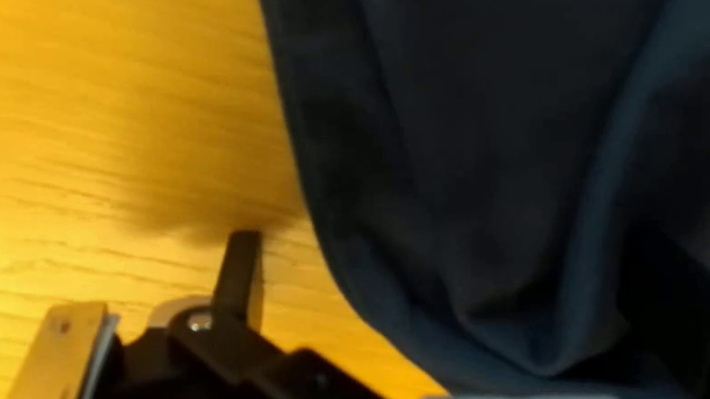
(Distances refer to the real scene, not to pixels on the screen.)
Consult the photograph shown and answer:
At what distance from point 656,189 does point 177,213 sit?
4.44 inches

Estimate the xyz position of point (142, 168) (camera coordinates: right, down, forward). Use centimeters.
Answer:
(-4.8, -0.7, 14.8)

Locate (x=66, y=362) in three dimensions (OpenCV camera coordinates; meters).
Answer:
(-0.044, 0.025, 0.101)

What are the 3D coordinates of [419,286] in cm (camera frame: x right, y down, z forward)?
(1.6, 2.2, 16.5)

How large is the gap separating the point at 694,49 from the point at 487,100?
0.046 meters

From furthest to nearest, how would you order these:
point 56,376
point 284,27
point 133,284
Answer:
1. point 133,284
2. point 284,27
3. point 56,376

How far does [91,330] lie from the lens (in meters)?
0.108

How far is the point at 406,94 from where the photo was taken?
145 millimetres

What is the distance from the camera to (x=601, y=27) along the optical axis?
0.147 metres

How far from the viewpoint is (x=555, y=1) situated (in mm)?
144

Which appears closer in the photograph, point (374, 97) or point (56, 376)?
point (56, 376)

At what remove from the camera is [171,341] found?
112 millimetres

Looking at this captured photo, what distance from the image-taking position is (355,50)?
0.142 metres

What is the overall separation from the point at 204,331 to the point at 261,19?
0.067 meters

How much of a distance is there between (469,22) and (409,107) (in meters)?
0.022

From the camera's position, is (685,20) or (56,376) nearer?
(56,376)

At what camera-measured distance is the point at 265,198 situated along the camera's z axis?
155mm

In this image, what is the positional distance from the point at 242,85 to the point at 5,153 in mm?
54

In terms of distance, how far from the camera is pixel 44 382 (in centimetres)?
9.7

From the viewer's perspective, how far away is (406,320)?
0.537ft

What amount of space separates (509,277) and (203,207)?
0.076 m

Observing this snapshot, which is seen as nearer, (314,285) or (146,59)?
(146,59)

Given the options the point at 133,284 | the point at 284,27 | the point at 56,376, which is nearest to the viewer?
the point at 56,376
